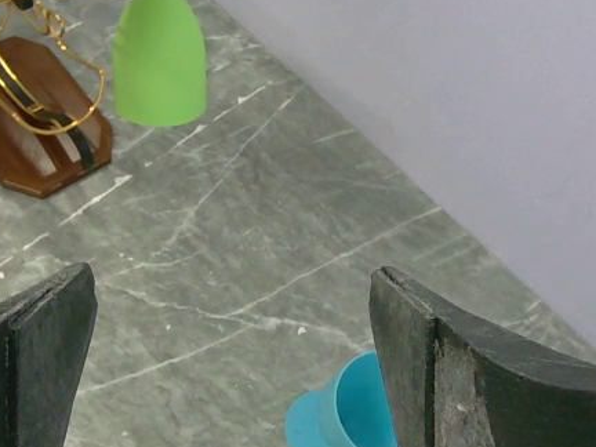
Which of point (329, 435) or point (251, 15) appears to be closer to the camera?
point (329, 435)

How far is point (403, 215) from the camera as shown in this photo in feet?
2.251

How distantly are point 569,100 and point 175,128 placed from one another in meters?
0.422

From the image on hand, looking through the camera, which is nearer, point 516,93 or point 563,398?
point 563,398

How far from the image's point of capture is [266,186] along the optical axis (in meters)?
0.653

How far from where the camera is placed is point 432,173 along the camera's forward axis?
2.244 ft

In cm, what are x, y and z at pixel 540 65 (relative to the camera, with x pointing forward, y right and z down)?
(51.3, 22.2, -14.6)

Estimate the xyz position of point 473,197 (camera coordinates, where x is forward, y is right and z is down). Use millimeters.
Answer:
(664, 208, -31)

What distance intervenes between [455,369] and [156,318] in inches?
19.37

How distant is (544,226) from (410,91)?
21.1cm

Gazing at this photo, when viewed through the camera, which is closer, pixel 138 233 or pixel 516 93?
pixel 516 93

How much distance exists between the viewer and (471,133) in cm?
61.0

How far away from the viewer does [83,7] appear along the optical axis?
698mm

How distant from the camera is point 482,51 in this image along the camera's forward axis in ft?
1.783

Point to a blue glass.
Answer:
(360, 413)

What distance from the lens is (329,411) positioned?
40.4 cm

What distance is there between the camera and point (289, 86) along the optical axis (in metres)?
0.729

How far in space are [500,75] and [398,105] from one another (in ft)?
0.452
